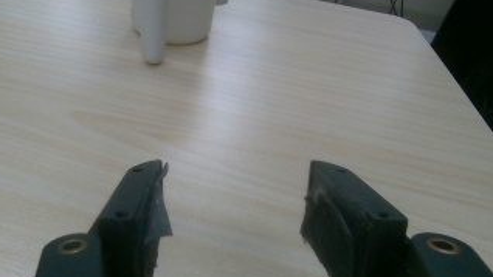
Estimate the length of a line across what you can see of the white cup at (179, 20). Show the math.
Actual size ≈ 6.7 cm
Edge pixels: (132, 20), (211, 20)
Apparent size = 211 - 132 = 79 px
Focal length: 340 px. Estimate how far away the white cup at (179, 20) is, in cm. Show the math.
Distance from the camera = focal length · actual size / apparent size = 340 · 6.7 / 79 = 28.8 cm
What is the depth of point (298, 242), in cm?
15.3
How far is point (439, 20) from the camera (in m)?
1.341
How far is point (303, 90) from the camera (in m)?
0.253
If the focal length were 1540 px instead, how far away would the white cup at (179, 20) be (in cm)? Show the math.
Distance from the camera = focal length · actual size / apparent size = 1540 · 6.7 / 79 = 130.6 cm
